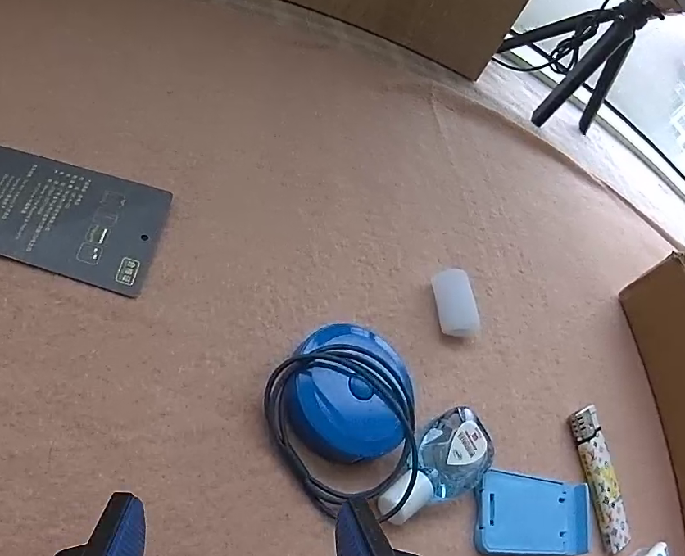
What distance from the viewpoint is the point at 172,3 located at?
278mm

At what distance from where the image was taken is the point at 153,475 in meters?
0.133

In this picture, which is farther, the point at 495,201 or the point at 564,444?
the point at 495,201

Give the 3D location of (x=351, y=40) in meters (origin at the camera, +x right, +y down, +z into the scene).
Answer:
(0.014, -0.182, 0.356)

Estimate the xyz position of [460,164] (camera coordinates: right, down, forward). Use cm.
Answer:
(7.9, -7.5, 32.1)

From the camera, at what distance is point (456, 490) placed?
0.172 meters

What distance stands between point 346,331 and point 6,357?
115 millimetres

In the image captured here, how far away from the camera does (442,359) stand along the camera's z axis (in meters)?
0.218

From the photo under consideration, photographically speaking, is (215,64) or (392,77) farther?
(392,77)

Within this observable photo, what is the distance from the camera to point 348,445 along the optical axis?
15.8 cm

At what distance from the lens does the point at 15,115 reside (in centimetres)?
17.6

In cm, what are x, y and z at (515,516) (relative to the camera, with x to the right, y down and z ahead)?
(7.9, 9.7, 19.1)

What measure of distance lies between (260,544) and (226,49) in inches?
10.10

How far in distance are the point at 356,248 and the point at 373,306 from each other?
29 mm

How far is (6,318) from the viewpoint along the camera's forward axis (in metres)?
0.133

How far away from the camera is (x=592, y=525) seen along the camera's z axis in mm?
222

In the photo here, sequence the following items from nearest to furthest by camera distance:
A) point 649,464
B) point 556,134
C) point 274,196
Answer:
point 274,196
point 649,464
point 556,134

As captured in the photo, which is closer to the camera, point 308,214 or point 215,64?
point 308,214

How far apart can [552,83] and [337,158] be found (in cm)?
46.9

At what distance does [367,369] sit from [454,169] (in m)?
0.185

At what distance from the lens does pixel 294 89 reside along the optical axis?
0.274 metres

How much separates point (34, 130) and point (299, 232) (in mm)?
122

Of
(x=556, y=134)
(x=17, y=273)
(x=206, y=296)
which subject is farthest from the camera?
(x=556, y=134)
